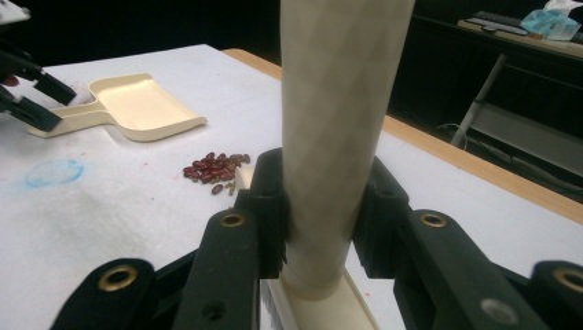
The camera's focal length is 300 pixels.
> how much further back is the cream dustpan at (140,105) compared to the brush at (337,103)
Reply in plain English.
About 38.0 centimeters further away.
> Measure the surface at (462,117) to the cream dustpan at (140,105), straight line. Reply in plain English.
163.7 centimeters
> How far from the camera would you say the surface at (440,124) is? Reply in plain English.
170.7 centimeters or so.
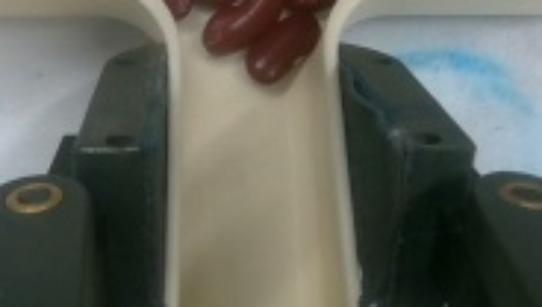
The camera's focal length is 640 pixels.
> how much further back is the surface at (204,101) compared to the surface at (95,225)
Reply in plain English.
About 3.6 centimeters further away.
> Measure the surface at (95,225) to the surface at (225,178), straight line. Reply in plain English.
3.4 centimeters
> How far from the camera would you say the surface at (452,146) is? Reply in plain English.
6.8 centimeters or so.
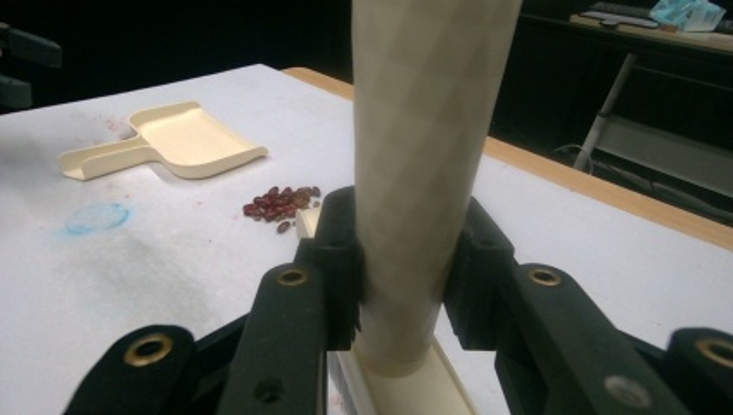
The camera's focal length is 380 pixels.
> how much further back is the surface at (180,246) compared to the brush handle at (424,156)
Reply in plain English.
About 25.2 centimeters further away.
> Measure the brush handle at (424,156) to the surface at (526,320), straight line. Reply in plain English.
3.3 centimeters
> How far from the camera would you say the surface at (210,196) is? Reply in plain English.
37.7 centimeters or so.
